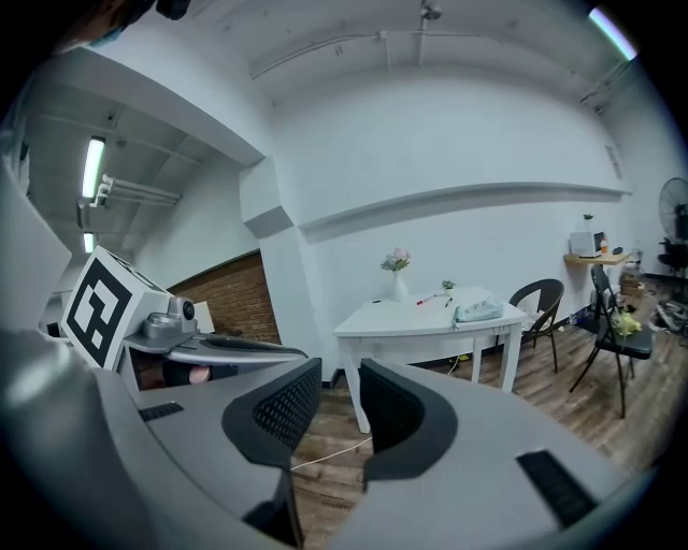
Please tell me the depth of the pouch as seen from the camera. Report lengths in inches. Roughly is fine. -> 19in.
Between the surface at (376, 220) and the red pen, which is further from where the shot was taken? -> The surface at (376, 220).
In three-dimensional space, how far apart are the surface at (372, 158) and the surface at (262, 207)? Report lengths in inches. Roughly is fine. -> 37in.
